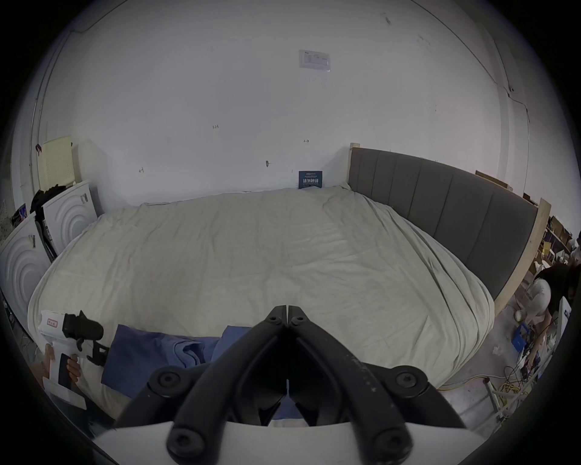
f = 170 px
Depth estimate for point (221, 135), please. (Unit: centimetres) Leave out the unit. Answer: 95.5
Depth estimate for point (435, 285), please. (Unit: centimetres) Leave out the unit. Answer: 34.6
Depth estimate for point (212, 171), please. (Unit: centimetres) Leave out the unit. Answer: 105.2
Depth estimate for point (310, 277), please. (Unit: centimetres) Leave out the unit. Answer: 41.6
